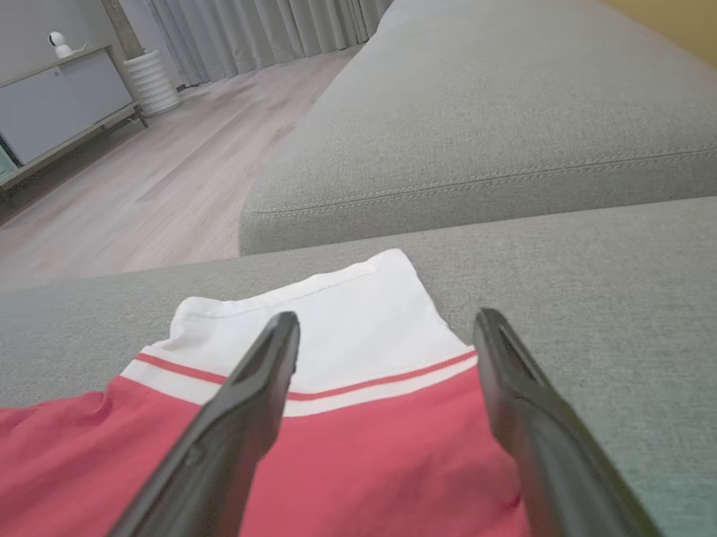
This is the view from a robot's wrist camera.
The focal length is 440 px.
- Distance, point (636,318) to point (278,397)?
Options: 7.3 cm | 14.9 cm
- 14.9 cm
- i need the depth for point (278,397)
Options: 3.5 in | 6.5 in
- 3.5 in
